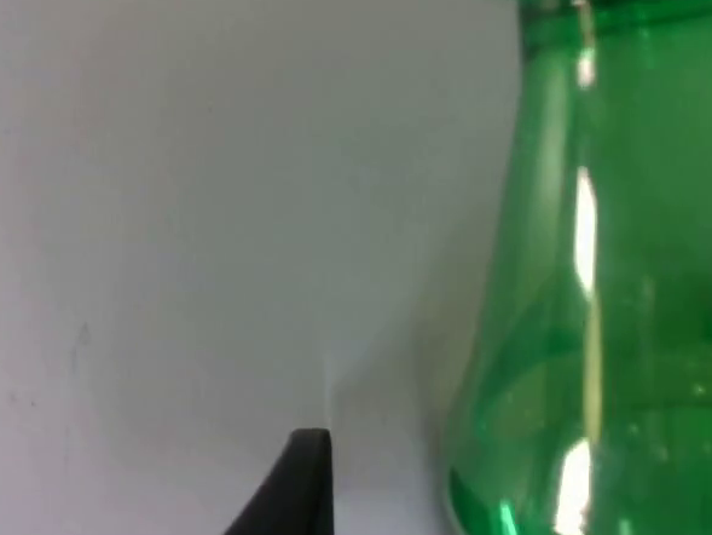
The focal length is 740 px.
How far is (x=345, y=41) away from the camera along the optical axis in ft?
0.387

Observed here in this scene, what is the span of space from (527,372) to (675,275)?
0.096 ft

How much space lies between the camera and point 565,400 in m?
0.128

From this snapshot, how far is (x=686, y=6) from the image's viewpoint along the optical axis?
12.0 cm

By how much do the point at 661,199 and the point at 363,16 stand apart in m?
0.058

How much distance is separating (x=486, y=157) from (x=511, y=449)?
5.1 cm

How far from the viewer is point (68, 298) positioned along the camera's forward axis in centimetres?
12.3

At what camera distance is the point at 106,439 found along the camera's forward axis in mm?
128

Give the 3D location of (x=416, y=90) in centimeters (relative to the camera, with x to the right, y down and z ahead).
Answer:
(1.0, -2.8, 12.0)

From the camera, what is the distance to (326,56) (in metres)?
0.118

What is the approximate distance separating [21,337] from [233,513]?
47 mm

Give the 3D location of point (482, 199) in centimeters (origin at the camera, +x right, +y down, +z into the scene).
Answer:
(2.1, -1.1, 12.3)

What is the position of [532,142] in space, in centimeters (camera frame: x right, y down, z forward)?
(2.9, -2.1, 12.2)

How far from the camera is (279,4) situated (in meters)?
0.117

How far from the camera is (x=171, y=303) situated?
0.406ft

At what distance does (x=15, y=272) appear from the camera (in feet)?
0.400

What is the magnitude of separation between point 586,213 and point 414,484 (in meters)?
0.056

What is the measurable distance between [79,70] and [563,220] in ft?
0.268
